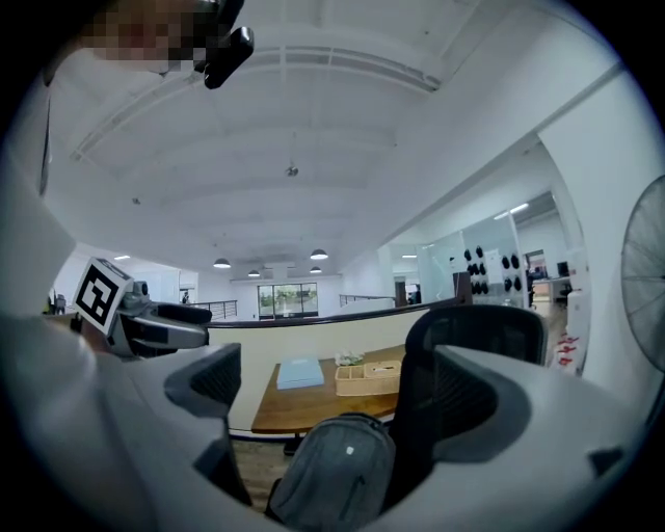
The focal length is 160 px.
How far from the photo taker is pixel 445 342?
11.12 inches

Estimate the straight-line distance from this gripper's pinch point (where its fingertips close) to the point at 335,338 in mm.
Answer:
1040

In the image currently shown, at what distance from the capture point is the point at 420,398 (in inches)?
13.04

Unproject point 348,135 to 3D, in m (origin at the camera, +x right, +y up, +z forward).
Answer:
(0.230, 2.137, 2.070)

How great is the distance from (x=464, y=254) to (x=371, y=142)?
307.4cm

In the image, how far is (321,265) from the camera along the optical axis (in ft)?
20.23

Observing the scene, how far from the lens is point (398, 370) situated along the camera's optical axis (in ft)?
2.00

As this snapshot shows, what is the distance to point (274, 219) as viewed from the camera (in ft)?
14.68

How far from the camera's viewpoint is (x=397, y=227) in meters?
2.50

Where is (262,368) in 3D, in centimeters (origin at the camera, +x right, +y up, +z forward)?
(-50.2, -69.6, 93.5)

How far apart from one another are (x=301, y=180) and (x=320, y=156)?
29.54 inches

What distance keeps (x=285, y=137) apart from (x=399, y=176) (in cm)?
193.6

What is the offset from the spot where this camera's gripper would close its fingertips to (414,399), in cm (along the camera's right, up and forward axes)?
(24.1, -33.0, 24.4)

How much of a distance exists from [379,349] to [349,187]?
3484 mm

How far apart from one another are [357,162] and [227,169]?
2569mm

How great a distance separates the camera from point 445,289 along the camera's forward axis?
12.022 feet

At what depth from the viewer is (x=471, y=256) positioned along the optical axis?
9.290 ft

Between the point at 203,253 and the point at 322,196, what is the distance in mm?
5179

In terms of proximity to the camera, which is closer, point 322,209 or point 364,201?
point 364,201

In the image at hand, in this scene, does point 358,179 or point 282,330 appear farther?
point 358,179

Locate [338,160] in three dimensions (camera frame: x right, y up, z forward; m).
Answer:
(0.076, 2.049, 2.628)

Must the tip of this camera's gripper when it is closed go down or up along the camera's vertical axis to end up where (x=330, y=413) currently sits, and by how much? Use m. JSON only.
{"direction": "down", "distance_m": 0.513}

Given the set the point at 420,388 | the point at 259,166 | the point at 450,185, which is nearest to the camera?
the point at 420,388

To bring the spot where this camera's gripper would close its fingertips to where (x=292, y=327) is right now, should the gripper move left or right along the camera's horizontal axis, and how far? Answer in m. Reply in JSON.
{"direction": "left", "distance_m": 0.279}

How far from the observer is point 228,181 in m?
2.70

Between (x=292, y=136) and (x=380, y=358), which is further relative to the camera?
(x=292, y=136)

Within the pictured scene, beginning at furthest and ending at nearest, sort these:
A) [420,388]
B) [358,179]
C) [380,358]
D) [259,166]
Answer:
[358,179], [259,166], [380,358], [420,388]
